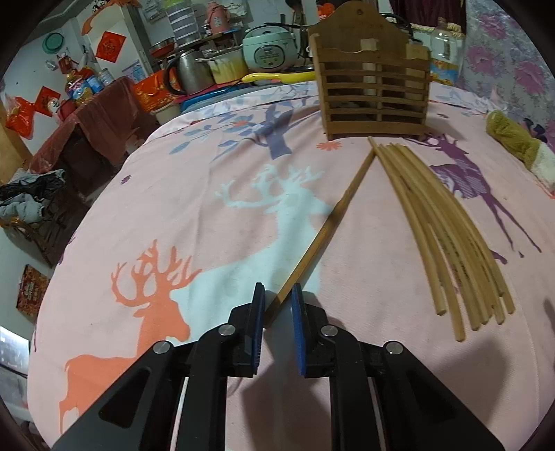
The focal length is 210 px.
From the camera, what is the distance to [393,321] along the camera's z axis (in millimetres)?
105

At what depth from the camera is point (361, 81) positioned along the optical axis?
18.3 centimetres

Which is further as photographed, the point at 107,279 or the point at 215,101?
the point at 215,101

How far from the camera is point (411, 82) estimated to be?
0.556 feet

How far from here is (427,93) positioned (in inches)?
6.83

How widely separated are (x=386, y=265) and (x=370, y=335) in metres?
0.048

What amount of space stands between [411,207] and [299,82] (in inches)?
20.56

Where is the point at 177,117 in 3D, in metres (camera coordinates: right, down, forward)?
(-0.261, -0.304, 0.441)

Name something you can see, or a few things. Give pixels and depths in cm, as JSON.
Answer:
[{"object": "single wooden chopstick", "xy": [333, 222], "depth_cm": 15.8}, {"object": "deer-print cloth", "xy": [208, 215], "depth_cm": 18.6}]

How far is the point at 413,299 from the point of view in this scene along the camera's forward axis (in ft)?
0.360

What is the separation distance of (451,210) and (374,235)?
0.276 feet

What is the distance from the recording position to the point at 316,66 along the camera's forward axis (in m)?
0.186

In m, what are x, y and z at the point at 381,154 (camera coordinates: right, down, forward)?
(0.112, -0.090, 0.204)

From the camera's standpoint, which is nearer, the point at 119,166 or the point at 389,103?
the point at 389,103

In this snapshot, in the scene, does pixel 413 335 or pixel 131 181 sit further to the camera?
pixel 131 181

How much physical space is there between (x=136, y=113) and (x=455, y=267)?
7.178 feet

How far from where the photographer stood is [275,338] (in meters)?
0.112

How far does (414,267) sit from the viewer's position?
0.123 m
